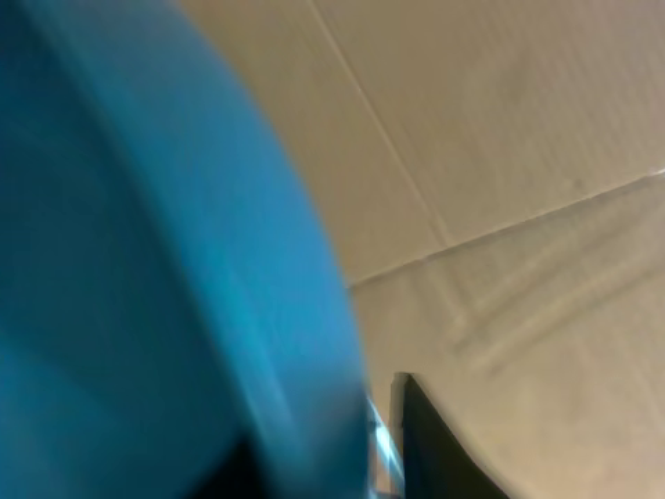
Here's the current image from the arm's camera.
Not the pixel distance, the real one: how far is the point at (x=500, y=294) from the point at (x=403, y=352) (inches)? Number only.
4.1
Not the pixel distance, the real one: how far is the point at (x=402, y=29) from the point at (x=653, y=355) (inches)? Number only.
10.2
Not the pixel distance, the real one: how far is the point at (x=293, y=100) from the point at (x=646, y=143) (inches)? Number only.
8.8
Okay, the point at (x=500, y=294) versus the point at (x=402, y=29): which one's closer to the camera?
point at (x=402, y=29)
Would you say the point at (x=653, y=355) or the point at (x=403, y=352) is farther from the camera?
point at (x=403, y=352)
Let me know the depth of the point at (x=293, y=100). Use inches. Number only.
12.9
